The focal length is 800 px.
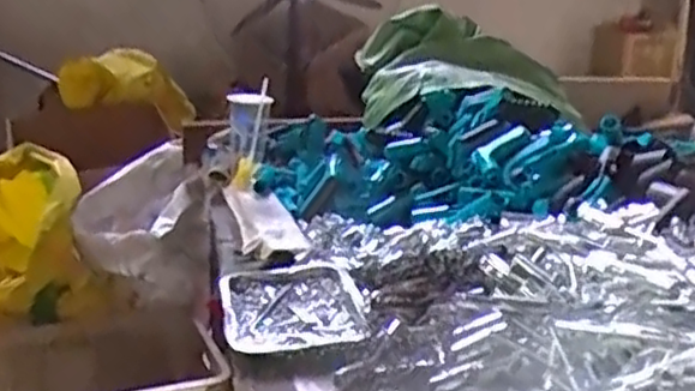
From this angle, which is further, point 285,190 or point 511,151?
point 285,190

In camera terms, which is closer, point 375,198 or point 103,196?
point 375,198

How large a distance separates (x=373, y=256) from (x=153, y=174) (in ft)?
3.015

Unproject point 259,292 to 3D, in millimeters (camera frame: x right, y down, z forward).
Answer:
(-128, 142, 1168)

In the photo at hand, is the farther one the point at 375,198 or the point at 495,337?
the point at 375,198

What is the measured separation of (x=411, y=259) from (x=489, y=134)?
0.398 m

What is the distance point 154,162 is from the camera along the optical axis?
1.975 meters

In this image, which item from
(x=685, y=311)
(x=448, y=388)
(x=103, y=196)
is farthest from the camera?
(x=103, y=196)

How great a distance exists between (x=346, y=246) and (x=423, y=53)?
2.481 ft

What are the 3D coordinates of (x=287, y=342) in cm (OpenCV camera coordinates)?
(-7.7, 18.9, 102.6)

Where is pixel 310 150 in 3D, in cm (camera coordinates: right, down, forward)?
(-8.0, -9.7, 171.8)

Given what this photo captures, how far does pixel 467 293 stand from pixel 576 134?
49.8 centimetres

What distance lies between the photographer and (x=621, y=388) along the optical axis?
0.648 meters

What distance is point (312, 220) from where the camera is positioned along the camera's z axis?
4.760ft

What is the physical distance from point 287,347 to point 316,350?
0.047 metres

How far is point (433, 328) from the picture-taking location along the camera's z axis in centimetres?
96.7

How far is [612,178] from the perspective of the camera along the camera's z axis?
4.026ft

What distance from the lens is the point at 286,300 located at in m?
1.143

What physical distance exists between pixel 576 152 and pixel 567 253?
352 mm

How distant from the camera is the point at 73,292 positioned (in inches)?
69.22

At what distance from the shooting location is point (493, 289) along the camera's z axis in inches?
40.63

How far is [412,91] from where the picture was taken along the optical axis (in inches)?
67.55

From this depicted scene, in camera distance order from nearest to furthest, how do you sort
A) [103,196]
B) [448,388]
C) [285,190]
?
[448,388] → [285,190] → [103,196]
